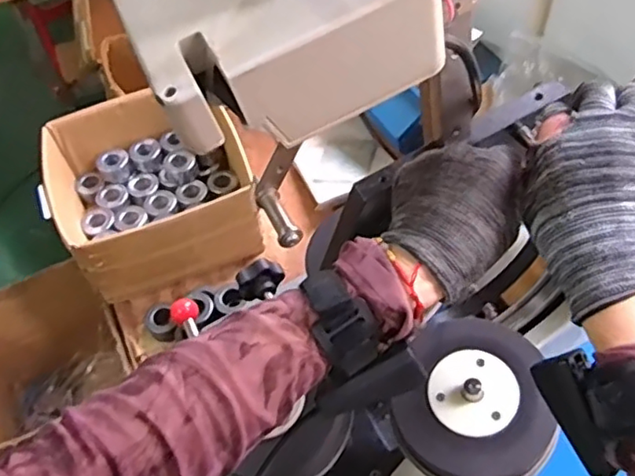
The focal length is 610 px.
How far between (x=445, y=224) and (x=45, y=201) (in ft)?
2.738

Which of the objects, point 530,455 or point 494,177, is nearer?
point 494,177

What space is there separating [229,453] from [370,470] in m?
0.320

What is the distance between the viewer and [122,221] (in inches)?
45.14

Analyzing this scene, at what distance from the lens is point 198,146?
0.868 feet

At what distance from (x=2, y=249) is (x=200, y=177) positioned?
129.2 cm

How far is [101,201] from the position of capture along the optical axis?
3.900 feet

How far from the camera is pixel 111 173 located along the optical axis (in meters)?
1.187

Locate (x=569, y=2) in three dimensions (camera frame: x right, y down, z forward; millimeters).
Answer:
(386, -361, 930)

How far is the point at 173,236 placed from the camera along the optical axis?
3.276ft

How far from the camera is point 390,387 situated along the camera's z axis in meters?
0.387

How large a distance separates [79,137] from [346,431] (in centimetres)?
87.0

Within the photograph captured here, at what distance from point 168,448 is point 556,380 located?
0.229 m

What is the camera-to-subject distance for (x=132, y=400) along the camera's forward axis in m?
0.329

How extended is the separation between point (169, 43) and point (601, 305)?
0.257 meters

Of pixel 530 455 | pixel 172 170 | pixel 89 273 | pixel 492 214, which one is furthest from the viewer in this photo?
pixel 172 170

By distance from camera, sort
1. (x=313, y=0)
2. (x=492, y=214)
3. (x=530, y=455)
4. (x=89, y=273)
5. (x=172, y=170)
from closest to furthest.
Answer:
(x=313, y=0) < (x=492, y=214) < (x=530, y=455) < (x=89, y=273) < (x=172, y=170)

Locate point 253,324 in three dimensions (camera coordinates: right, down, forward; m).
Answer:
(-0.037, 0.050, 0.354)

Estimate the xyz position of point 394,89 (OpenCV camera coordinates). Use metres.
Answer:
(0.036, -0.070, 0.287)

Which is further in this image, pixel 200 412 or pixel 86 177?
pixel 86 177

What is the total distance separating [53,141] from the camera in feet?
3.716

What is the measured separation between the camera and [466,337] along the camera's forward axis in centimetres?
51.7

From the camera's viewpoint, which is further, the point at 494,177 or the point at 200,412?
the point at 494,177
